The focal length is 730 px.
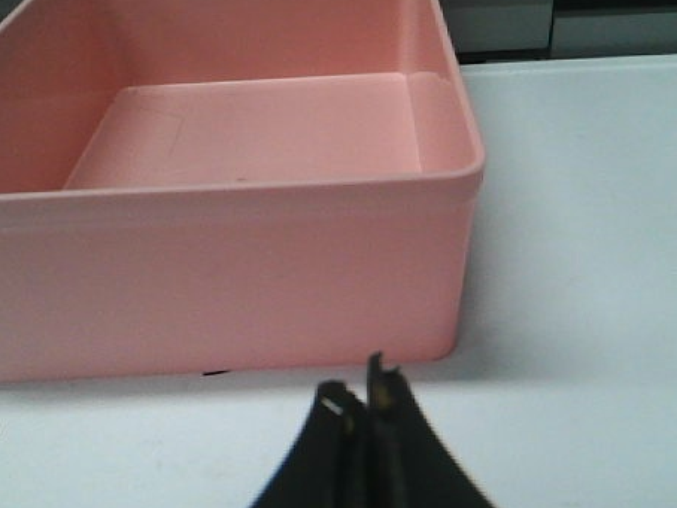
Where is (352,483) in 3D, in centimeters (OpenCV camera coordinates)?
(0.2, 2.7, 8.8)

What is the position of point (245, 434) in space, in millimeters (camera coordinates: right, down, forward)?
(-37, 72, 297)

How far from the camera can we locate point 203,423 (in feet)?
0.99

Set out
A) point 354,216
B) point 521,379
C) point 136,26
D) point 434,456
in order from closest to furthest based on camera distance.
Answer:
point 434,456 < point 354,216 < point 521,379 < point 136,26

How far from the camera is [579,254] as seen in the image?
0.37 m

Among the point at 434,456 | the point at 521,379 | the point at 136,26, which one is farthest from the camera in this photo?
the point at 136,26

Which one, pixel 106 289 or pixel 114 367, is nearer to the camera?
pixel 106 289

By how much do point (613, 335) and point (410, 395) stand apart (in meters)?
0.25

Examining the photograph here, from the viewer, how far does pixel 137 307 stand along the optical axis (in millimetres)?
293

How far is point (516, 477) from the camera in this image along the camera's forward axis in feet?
0.90

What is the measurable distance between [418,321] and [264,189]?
8.8cm

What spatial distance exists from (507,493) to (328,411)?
192 mm

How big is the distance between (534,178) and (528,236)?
0.06 meters

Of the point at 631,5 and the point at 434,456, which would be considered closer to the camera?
the point at 434,456

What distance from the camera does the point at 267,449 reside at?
29.1 cm

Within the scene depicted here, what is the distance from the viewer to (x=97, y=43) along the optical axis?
517mm

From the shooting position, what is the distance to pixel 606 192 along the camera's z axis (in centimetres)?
41.5

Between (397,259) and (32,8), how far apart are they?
0.942 ft

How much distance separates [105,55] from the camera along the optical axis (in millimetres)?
527

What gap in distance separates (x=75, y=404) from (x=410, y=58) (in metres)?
0.33

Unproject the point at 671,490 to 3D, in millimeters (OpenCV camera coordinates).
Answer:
(119, 85, 266)

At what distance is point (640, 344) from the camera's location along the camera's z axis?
0.32m

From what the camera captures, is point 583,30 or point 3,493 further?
point 583,30
